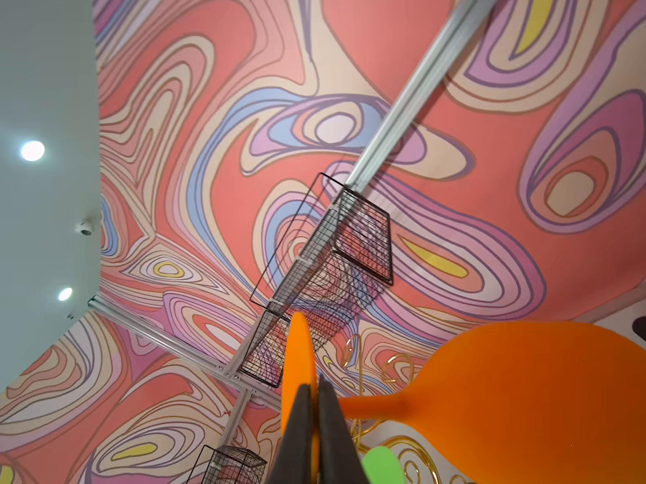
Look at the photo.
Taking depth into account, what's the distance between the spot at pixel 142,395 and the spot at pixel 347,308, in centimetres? 66.4 centimetres
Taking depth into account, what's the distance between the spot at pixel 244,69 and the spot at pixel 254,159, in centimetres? 13.6 centimetres
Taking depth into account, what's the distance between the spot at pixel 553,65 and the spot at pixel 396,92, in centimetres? 17.9 centimetres
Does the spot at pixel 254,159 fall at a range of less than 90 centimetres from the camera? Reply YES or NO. YES
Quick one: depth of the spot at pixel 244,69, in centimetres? 42.3 centimetres
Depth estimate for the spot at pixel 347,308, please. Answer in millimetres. 656 millimetres
